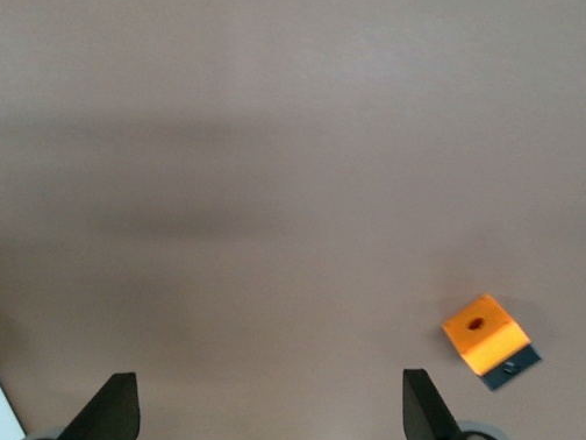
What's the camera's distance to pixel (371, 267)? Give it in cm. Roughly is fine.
56 centimetres.
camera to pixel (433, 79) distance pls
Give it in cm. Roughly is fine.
49 centimetres.
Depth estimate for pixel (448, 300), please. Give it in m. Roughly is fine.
0.57 metres.
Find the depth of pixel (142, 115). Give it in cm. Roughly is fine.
50 centimetres.
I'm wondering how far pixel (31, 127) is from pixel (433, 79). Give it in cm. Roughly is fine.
45 centimetres.
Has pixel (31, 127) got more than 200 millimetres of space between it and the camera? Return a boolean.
True
